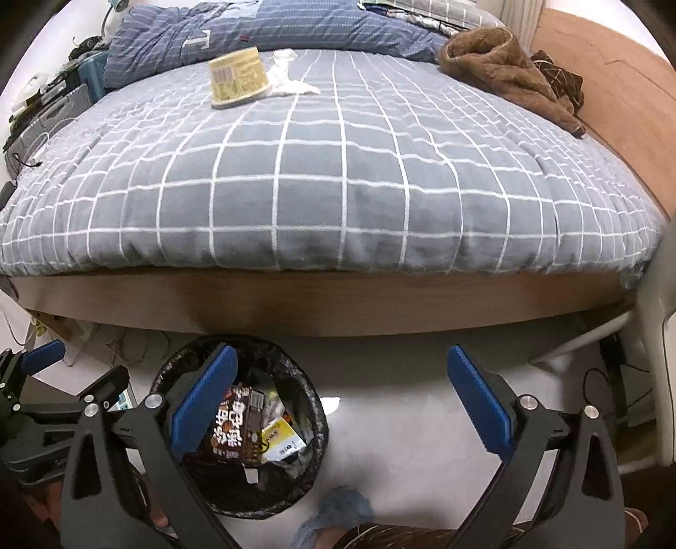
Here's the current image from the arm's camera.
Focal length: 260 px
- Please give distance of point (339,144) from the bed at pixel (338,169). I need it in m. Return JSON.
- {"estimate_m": 0.028}
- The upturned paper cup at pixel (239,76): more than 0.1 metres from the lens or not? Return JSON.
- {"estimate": true}
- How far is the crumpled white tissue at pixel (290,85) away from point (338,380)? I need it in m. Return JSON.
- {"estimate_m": 0.586}
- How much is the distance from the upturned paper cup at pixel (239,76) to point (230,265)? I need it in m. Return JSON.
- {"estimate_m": 0.233}
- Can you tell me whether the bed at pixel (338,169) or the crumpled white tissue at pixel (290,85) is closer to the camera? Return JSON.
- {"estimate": "bed"}
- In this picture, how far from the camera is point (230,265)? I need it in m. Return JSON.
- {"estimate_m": 0.194}
